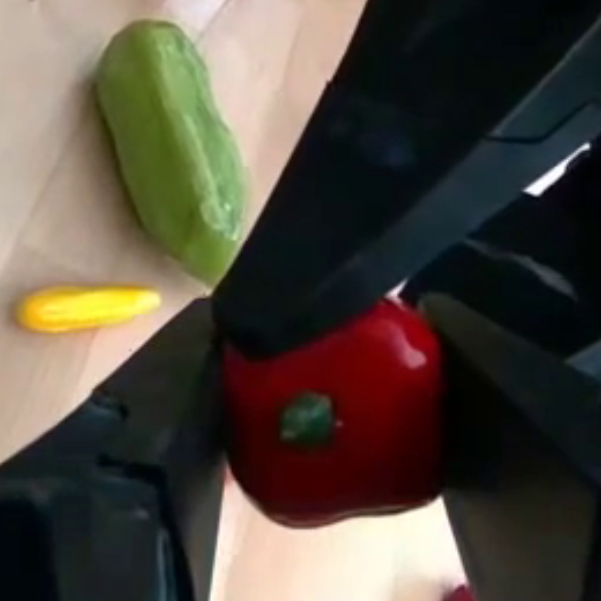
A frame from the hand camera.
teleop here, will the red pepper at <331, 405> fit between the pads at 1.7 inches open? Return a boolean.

true

